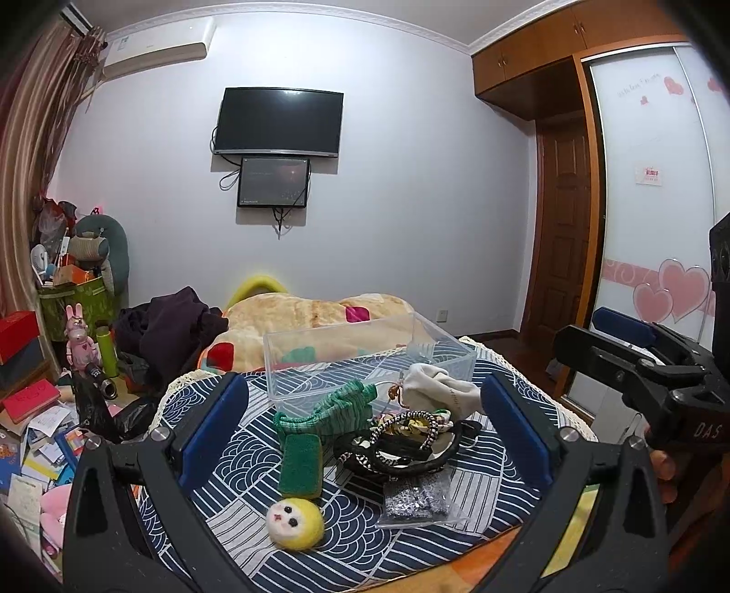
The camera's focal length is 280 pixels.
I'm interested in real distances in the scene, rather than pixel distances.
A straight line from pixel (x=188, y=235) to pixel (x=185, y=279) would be twenty-seven centimetres long.
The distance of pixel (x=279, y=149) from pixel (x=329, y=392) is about one hundred fifty-one centimetres.
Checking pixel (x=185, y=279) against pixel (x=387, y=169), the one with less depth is pixel (x=185, y=279).
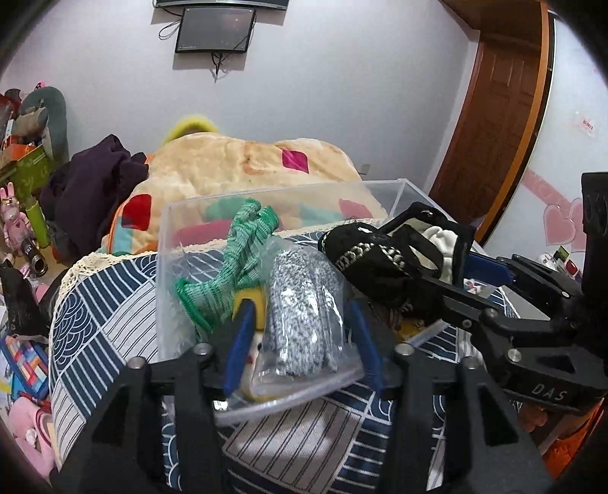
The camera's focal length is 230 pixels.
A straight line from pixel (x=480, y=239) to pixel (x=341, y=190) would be one hundred thirty-two centimetres long.
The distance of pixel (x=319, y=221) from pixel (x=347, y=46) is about one hundred fifty-three centimetres.
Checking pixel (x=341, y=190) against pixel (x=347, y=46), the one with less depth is pixel (x=341, y=190).
